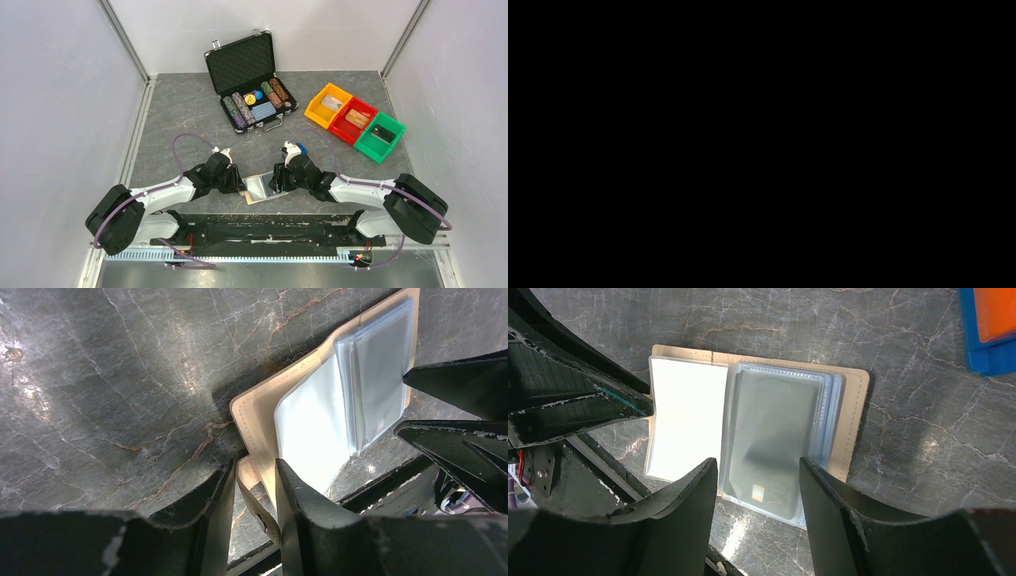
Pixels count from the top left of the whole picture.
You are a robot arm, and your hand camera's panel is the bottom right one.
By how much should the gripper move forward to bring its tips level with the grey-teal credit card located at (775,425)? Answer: Looks like 21 mm.
